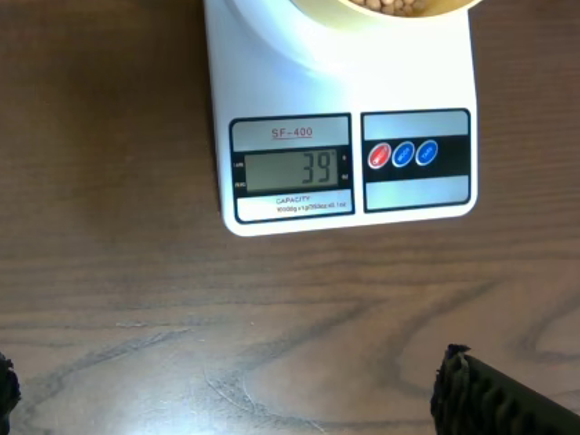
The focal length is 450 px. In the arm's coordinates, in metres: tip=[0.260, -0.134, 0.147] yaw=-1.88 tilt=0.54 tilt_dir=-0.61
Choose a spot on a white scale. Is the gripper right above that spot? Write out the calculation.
White scale: at (347, 108)
Where the gripper would land: (177, 298)
Offset right in the picture ≈ 0.089 m
Offset up in the picture ≈ 0.104 m
Picture right, in the arm's axes = (cos(yaw), sin(yaw)) = (cos(-1.88), sin(-1.88)) = (-0.304, -0.953)
Picture up, in the arm's axes = (-sin(yaw), cos(yaw)) = (0.953, -0.304)
Move = offset right × picture right + offset up × picture up = 0.089 × (-0.304, -0.953) + 0.104 × (0.953, -0.304) = (0.072, -0.116) m
New position = tip + move = (0.260, -0.134) + (0.072, -0.116) = (0.332, -0.250) m
Length of the move = √(0.072² + (-0.116)²) = 0.137 m
Lined up (within 0.02 m)? 0.137 ≥ 0.02, so no
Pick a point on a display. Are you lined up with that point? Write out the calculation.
Display: at (301, 170)
Where the gripper would land: (177, 298)
Offset right in the picture ≈ 0.065 m
Offset up in the picture ≈ 0.070 m
Picture right, in the arm's axes = (cos(yaw), sin(yaw)) = (cos(-1.88), sin(-1.88)) = (-0.304, -0.953)
Picture up, in the arm's axes = (-sin(yaw), cos(yaw)) = (0.953, -0.304)
Move = offset right × picture right + offset up × picture up = 0.065 × (-0.304, -0.953) + 0.070 × (0.953, -0.304) = (0.047, -0.083) m
New position = tip + move = (0.260, -0.134) + (0.047, -0.083) = (0.307, -0.217) m
Length of the move = √(0.047² + (-0.083)²) = 0.095 m
Lined up (within 0.02 m)? 0.095 ≥ 0.02, so no
